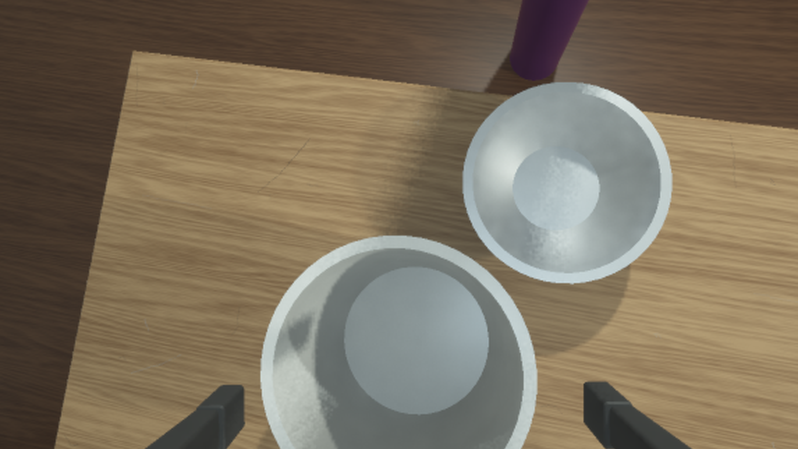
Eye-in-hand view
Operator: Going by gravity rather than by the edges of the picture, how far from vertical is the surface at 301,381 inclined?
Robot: 4 degrees
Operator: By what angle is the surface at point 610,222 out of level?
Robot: 44 degrees
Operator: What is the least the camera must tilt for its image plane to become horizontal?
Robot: 9 degrees
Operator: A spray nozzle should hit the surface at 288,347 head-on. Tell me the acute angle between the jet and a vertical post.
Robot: 88 degrees
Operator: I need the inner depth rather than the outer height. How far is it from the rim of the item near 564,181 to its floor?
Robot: 2.2cm
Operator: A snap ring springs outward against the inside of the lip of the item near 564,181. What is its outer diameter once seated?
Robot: 8.2cm
